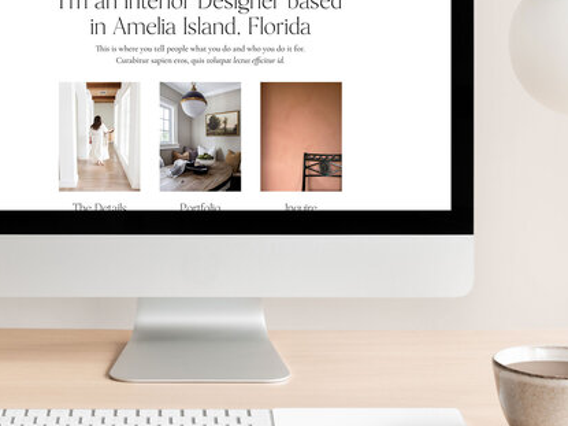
3D dist the imac computer at (199,117) to the computer stand at (200,343) ... 0.22 m
